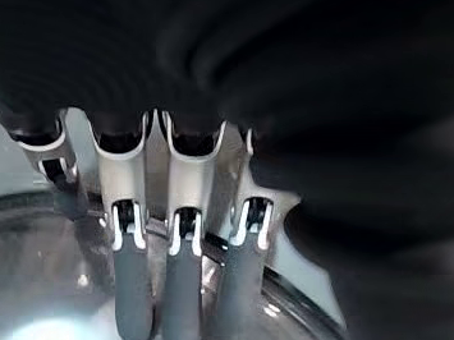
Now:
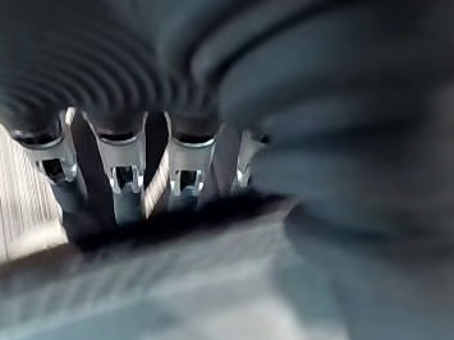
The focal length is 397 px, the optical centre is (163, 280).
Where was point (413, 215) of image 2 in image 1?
on the gripper
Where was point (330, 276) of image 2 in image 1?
on the gripper
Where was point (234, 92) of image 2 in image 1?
on the gripper
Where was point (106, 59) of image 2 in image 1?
on the gripper
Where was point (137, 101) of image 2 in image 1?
on the gripper
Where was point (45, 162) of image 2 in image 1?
on the gripper
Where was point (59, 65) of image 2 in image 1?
on the gripper
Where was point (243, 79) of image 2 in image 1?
on the gripper
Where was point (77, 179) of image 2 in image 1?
on the gripper
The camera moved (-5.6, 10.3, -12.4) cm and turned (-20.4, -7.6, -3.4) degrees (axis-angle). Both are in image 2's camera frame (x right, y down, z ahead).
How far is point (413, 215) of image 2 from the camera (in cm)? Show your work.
Same point in image 1: it moves with the camera, so can't triangulate
Depth by eye ≈ 5.2 cm
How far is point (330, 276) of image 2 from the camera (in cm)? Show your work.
Same point in image 1: it moves with the camera, so can't triangulate
Depth by eye ≈ 6.8 cm
